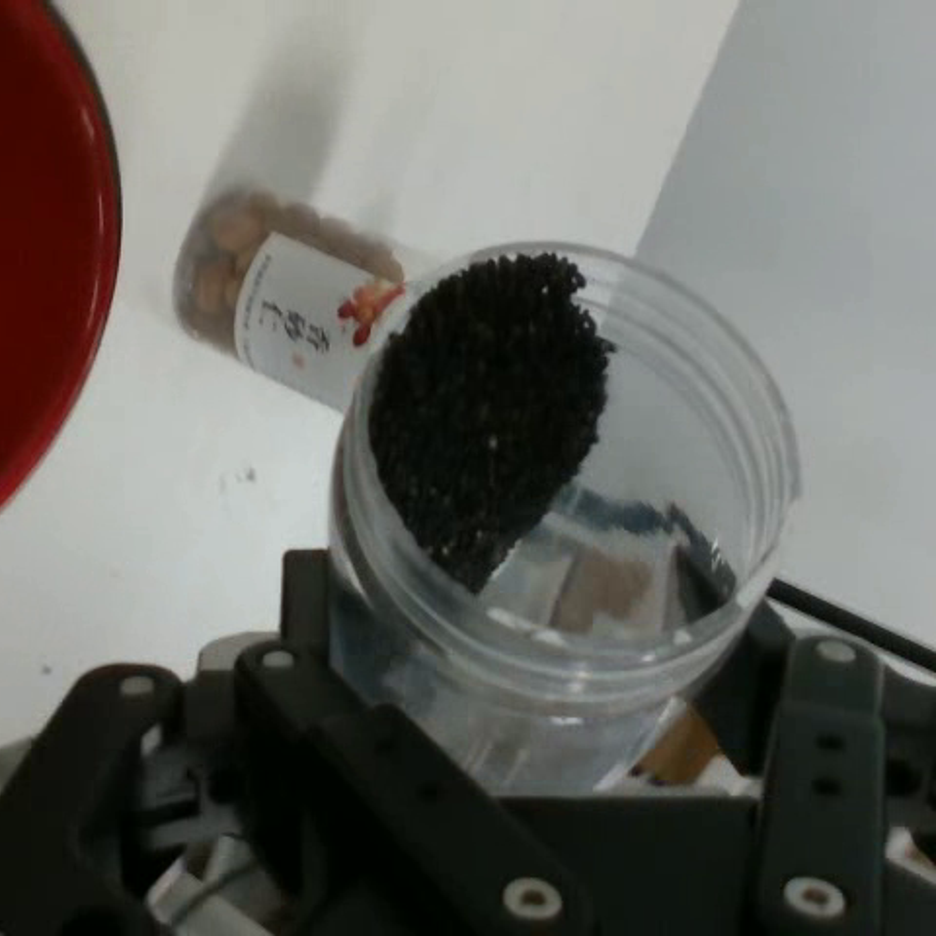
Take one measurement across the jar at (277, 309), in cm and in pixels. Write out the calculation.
Physical size ~ 5.9 cm
Edge pixels: (249, 366), (323, 217)
Size in pixels = sqrt((323 - 249)**2 + (366 - 217)**2) = 166 px
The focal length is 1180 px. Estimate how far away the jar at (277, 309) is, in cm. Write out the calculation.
Distance from the camera = focal length * physical size / size in pixels = 1180 * 5.9 / 166 = 41.9 cm
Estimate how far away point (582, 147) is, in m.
0.676
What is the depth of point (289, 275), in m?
0.402
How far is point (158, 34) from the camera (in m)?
0.371
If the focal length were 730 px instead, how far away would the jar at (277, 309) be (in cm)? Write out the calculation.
Distance from the camera = focal length * physical size / size in pixels = 730 * 5.9 / 166 = 25.9 cm
